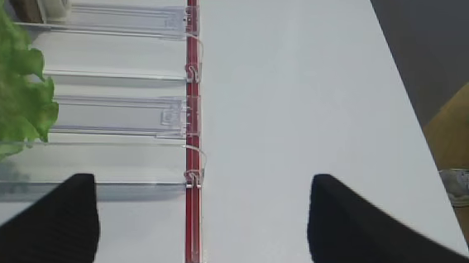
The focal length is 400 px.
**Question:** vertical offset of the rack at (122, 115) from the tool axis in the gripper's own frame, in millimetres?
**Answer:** 59 mm down

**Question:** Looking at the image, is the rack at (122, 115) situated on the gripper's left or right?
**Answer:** left

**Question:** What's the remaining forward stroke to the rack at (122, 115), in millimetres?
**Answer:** 208 mm

